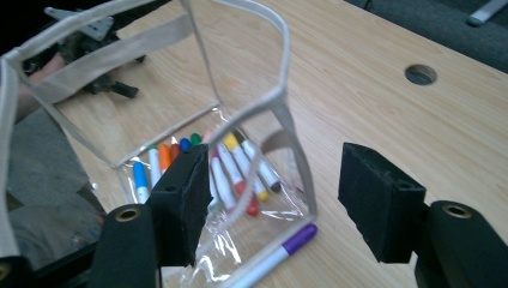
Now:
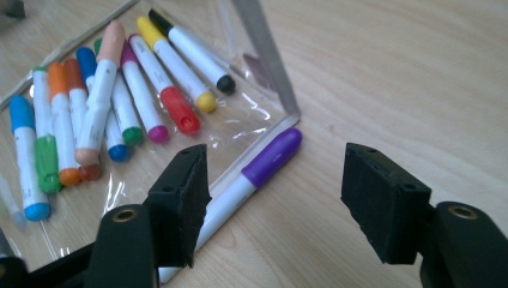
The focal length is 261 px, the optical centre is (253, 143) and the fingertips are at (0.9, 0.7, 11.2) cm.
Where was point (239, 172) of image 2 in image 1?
[280, 244]
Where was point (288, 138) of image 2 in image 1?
[309, 229]
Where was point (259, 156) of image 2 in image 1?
[292, 237]
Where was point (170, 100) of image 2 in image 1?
[242, 191]
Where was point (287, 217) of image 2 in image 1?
[304, 275]
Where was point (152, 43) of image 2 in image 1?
[231, 148]
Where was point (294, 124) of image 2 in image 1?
[312, 219]
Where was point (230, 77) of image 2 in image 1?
[279, 183]
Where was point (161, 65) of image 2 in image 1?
[236, 164]
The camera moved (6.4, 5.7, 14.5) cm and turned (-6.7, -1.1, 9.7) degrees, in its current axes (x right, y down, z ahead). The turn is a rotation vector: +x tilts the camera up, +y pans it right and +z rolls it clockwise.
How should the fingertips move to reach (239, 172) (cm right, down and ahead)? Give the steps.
Match in image 1: (280, 244)
Lens distortion: small
Corrected for the turn = (280, 244) rotated by (6.7, 1.1, -9.7) degrees = (298, 205)
Parallax in x = 298 - 239 = 59 px
Pixels from centre = 298 - 253 = 45 px
Depth = (focal length * move right - pixels from centre * move ahead) / parallax = (261 * 6.4 - 45 * 14.5) / 59 = (1670.4 - 652.5) / 59 = 1017.9 / 59 = 17.3 cm
Right of the camera = (x - centre x) * depth / focal length = (239 - 253) * 17.3 / 261 = -0.9 cm
Down from the camera = (y - centre y) * depth / focal length = (172 - 143) * 17.3 / 261 = 1.9 cm
From the fingertips = (right, down, depth) - fingertips = (-0.9, 1.9, 17.3) - (0.9, 0.7, 11.2) = (-1.8, 1.2, 6.1) cm
Between the fingers? no
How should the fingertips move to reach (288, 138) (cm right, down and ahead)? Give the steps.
Match in image 1: (309, 229)
Lens distortion: small
Corrected for the turn = (309, 229) rotated by (6.7, 1.1, -9.7) degrees = (323, 186)
Parallax in y = 186 - 138 = 48 px
Pixels from centre = 186 - 143 = 43 px
Depth = (focal length * move down - pixels from centre * move ahead) / parallax = (261 * 5.7 - 43 * 14.5) / 48 = (1487.7 - 623.5) / 48 = 864.2 / 48 = 18.0 cm
Right of the camera = (x - centre x) * depth / focal length = (288 - 253) * 18.0 / 261 = 2.4 cm
Down from the camera = (y - centre y) * depth / focal length = (138 - 143) * 18.0 / 261 = -0.3 cm
From the fingertips = (right, down, depth) - fingertips = (2.4, -0.3, 18.0) - (0.9, 0.7, 11.2) = (1.5, -1.0, 6.8) cm
Between the fingers? no
